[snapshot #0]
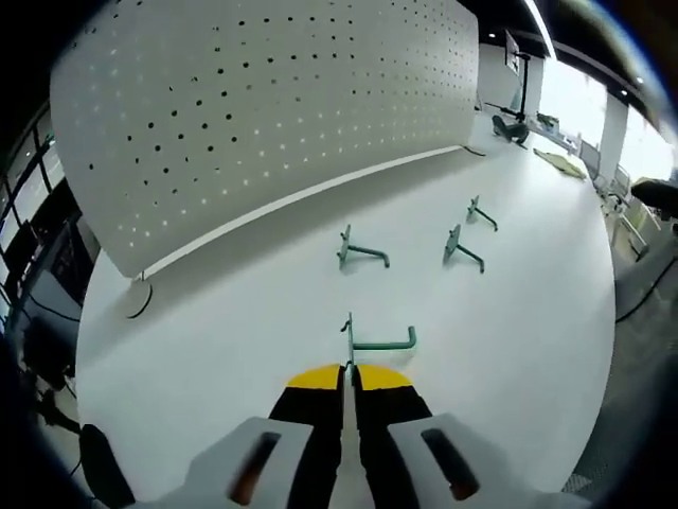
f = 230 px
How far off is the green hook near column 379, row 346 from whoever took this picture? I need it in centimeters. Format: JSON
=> {"estimate_cm": 13.4}
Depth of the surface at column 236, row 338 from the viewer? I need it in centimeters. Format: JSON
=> {"estimate_cm": 15.0}
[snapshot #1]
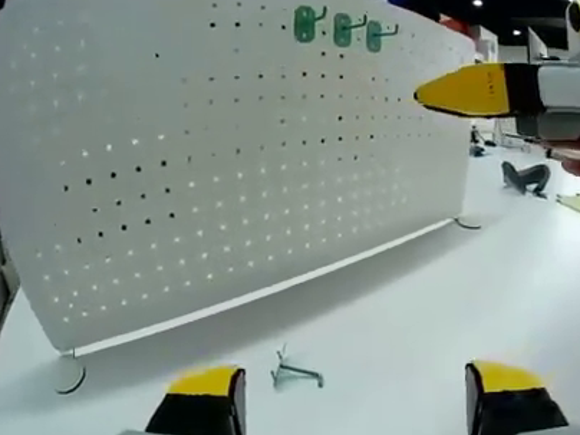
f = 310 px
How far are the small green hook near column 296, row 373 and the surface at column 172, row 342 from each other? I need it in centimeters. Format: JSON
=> {"estimate_cm": 14.2}
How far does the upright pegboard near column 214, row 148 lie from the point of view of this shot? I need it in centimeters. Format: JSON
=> {"estimate_cm": 29.1}
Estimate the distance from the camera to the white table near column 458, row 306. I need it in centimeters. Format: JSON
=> {"estimate_cm": 30.8}
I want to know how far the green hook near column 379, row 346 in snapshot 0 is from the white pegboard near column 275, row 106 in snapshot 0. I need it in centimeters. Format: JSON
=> {"estimate_cm": 24.2}
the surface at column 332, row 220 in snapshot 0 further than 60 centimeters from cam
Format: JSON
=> {"estimate": false}
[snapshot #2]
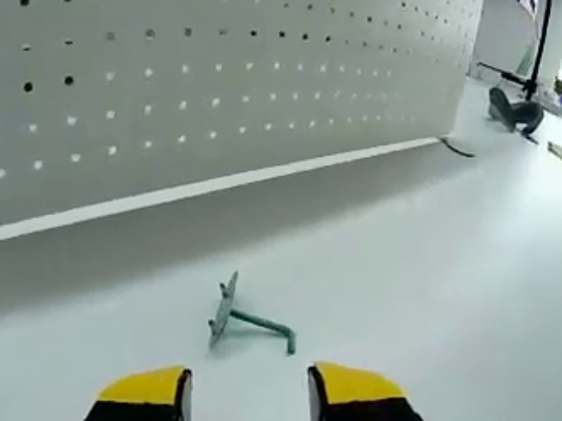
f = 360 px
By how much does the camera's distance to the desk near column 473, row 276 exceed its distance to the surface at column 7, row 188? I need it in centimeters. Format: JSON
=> {"estimate_cm": 6.7}
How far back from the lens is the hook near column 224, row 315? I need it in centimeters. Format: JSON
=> {"estimate_cm": 16.9}
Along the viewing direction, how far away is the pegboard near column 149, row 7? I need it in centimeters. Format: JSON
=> {"estimate_cm": 18.0}
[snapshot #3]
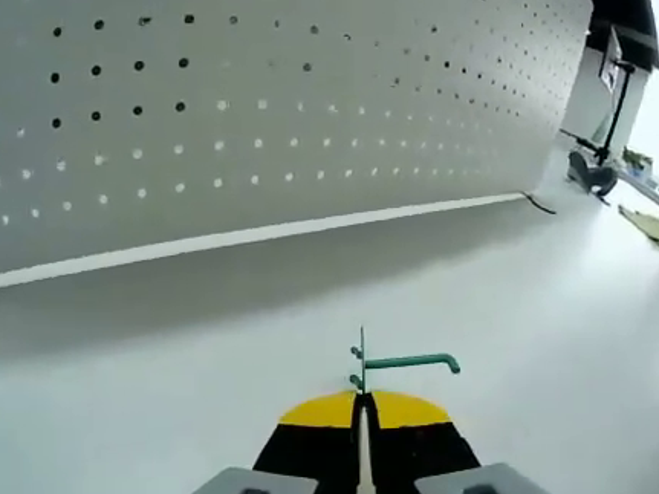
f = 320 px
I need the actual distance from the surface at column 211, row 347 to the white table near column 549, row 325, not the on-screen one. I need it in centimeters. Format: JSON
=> {"estimate_cm": 24.2}
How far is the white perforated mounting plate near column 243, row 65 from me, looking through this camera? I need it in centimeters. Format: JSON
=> {"estimate_cm": 16.3}
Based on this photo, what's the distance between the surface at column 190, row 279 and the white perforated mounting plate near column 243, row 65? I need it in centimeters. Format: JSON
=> {"estimate_cm": 13.5}
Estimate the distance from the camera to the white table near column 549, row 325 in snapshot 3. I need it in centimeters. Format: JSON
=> {"estimate_cm": 20.9}
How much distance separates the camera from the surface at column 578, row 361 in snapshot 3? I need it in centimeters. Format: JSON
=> {"estimate_cm": 17.7}
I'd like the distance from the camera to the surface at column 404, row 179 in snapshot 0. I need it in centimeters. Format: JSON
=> {"estimate_cm": 30.9}
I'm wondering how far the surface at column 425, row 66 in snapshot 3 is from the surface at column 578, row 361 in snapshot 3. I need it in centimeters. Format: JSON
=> {"estimate_cm": 26.1}
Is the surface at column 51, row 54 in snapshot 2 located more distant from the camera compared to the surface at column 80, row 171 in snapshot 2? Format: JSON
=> {"estimate": false}
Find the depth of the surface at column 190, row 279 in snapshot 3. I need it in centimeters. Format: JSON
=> {"estimate_cm": 19.5}
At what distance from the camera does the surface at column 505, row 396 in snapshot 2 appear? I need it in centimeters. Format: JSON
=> {"estimate_cm": 15.7}
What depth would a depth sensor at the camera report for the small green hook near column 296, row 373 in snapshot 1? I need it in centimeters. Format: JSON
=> {"estimate_cm": 25.1}
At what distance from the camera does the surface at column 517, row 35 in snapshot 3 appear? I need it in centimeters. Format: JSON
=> {"estimate_cm": 24.5}
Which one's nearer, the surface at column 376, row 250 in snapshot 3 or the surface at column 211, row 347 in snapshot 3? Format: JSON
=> {"estimate": "surface at column 211, row 347 in snapshot 3"}
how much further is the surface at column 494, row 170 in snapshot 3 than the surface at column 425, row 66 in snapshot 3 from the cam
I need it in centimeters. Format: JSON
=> {"estimate_cm": 14.0}
